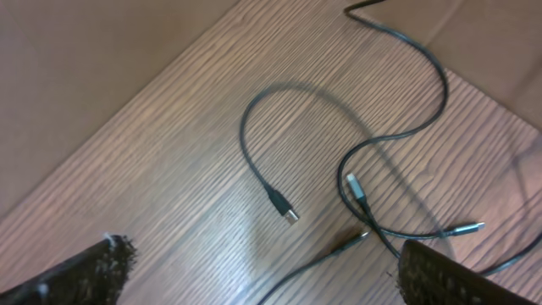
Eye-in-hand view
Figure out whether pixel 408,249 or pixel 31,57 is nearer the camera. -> Pixel 408,249.
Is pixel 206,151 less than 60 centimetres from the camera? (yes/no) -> Yes.
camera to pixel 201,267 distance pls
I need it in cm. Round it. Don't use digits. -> Twenty-eight centimetres.
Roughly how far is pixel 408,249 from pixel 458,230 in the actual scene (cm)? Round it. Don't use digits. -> Twenty-four centimetres.
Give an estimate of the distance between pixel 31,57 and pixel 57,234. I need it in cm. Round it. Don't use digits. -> Nineteen centimetres.
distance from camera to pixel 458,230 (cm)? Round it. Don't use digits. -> Twenty-seven centimetres.
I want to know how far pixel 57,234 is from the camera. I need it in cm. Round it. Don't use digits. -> Thirty centimetres.
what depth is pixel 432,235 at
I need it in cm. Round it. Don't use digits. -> Twenty-eight centimetres.
